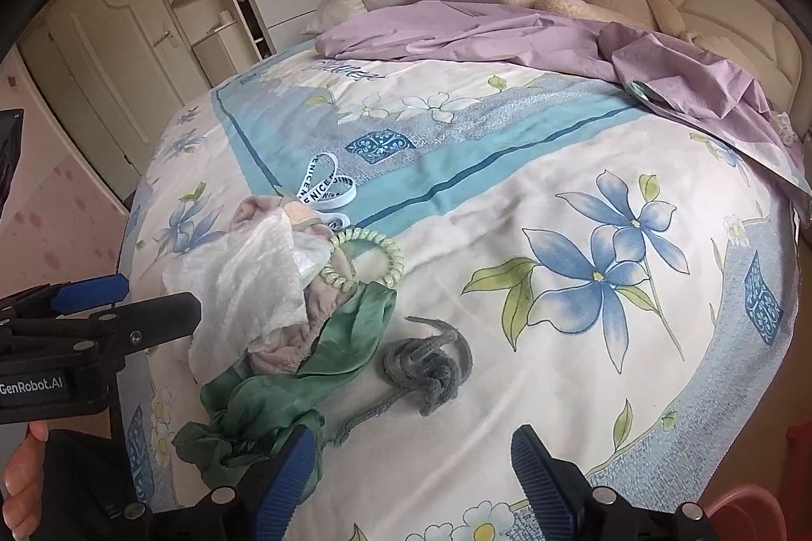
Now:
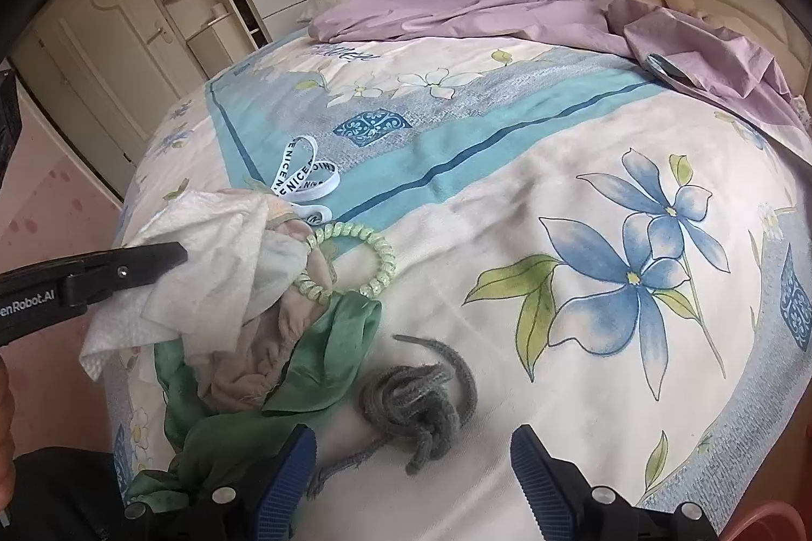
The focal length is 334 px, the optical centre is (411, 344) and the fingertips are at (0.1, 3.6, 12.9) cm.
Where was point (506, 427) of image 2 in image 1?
[495, 385]
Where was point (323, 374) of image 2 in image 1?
[349, 345]
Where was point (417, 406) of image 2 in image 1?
[428, 364]
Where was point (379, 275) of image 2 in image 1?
[391, 272]
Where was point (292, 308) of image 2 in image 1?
[321, 293]
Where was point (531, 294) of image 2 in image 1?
[514, 287]
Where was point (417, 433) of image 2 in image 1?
[429, 382]
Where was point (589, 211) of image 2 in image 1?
[563, 223]
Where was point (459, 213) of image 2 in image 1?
[457, 225]
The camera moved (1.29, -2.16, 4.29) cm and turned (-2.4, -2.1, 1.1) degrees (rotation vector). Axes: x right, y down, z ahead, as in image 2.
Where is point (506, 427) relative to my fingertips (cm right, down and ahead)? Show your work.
Match in image 1: (495, 385)
Lens distortion: small
With the camera's turn undone = (495, 385) rotated by (2.4, 2.1, -1.1) degrees = (508, 369)
Disparity in y = 369 - 427 = -58 px
Pixels from centre = 369 - 344 = 25 px
Depth = (focal length * move down - pixels from centre * move ahead) / disparity = (334 * (-2.16) - 25 * 4.29) / (-58) = (-721.44 - 107.25) / (-58) = -828.69 / (-58) = 14.3 cm
Right of the camera ≈ 4.3 cm
Down from the camera ≈ 3.7 cm
Offset = (right, down, depth) - fingertips = (4.3, 3.7, 14.3) - (0.1, 3.6, 12.9) = (4.2, 0.1, 1.4) cm
Between the fingers? maybe
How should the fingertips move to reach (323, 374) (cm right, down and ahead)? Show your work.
Match in image 1: (349, 345)
Lens distortion: small
With the camera's turn undone = (349, 345) rotated by (2.4, 2.1, -1.1) degrees = (361, 332)
Disparity in y = 332 - 374 = -42 px
Pixels from centre = 332 - 344 = -12 px
Depth = (focal length * move down - pixels from centre * move ahead) / disparity = (334 * (-2.16) - (-12) * 4.29) / (-42) = (-721.44 - (-51.48)) / (-42) = -669.96 / (-42) = 16.0 cm
Right of the camera = (x - centre x) * depth / focal length = (323 - 411) * 16.0 / 334 = -4.2 cm
Down from the camera = (y - centre y) * depth / focal length = (374 - 344) * 16.0 / 334 = 1.4 cm
Offset = (right, down, depth) - fingertips = (-4.2, 1.4, 16.0) - (0.1, 3.6, 12.9) = (-4.3, -2.2, 3.1) cm
Between the fingers? no
